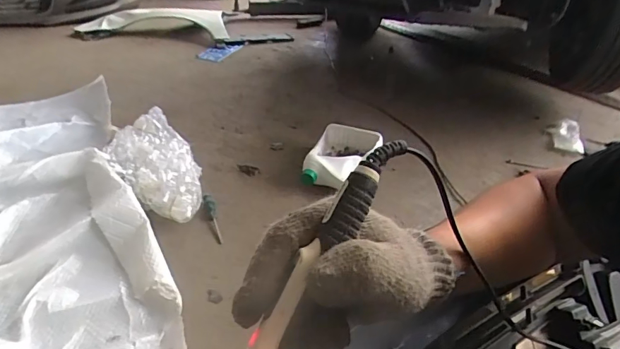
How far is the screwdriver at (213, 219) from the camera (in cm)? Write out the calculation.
Edge pixels: (207, 194), (219, 244)
Real span across the line of sight: about 14.5 cm
Span in pixels = sqrt((219 - 207)^2 + (244 - 194)^2) = 51 px
Focal length: about 430 px
Depth = focal length * real span / span in pixels = 430 * 14.5 / 51 = 122.3 cm
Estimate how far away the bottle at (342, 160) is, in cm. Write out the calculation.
Edge pixels: (364, 129), (309, 184)
Real span across the line of sight: about 26.3 cm
Span in pixels = sqrt((364 - 309)^2 + (184 - 129)^2) = 78 px
Depth = focal length * real span / span in pixels = 430 * 26.3 / 78 = 145.0 cm
